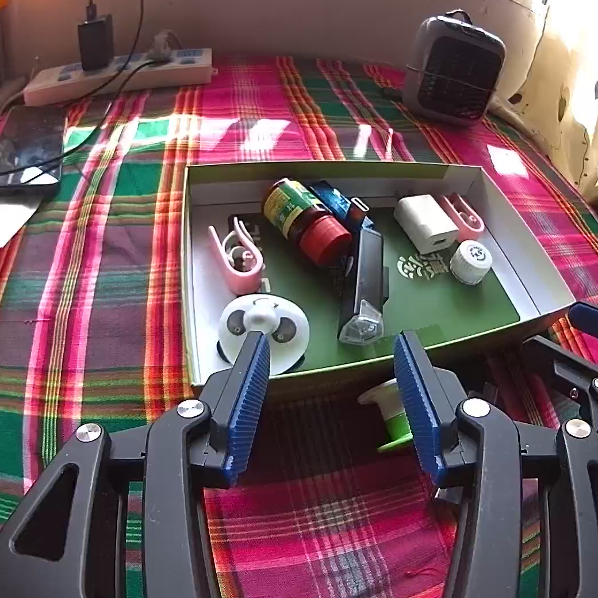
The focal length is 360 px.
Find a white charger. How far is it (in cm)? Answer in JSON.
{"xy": [421, 217], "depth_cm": 24.2}
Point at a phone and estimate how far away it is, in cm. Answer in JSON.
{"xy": [43, 129], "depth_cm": 24.6}
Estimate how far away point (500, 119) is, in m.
0.497
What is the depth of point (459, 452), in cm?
6.7
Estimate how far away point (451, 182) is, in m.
0.287
